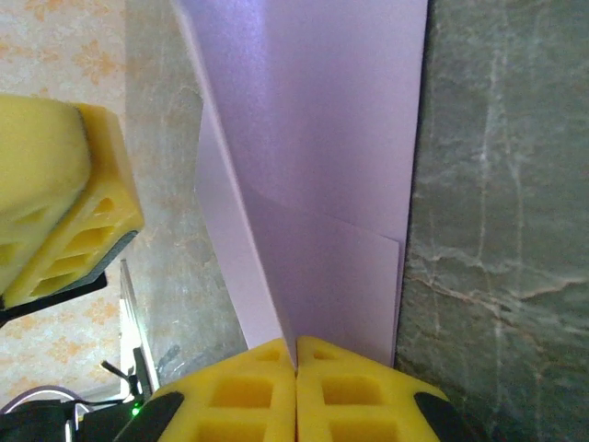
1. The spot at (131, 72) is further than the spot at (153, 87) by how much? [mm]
110
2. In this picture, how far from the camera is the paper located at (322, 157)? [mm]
96
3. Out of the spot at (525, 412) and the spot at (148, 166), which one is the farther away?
spot at (148, 166)
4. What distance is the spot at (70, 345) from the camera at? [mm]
623
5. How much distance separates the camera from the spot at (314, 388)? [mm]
65
